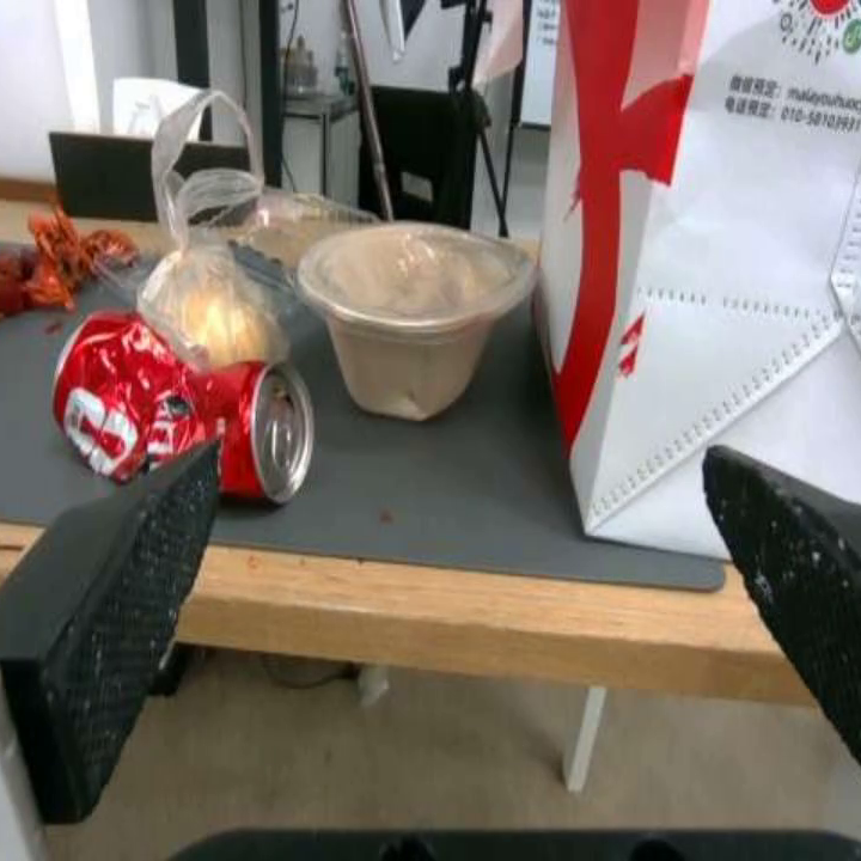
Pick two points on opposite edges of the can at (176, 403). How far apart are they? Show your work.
True span ≈ 13.8 cm
Opposite edges: (54, 387), (313, 422)
Apparent span = sqrt((313 - 54)^2 + (422 - 387)^2) = 261 px
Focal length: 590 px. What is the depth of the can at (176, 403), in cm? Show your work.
Depth = focal length * true span / apparent span = 590 * 13.8 / 261 = 31.2 cm
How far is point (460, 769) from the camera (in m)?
1.17
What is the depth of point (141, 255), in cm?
60.9
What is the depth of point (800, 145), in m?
0.22
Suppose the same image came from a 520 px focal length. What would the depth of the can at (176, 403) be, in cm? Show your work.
Depth = focal length * true span / apparent span = 520 * 13.8 / 261 = 27.5 cm
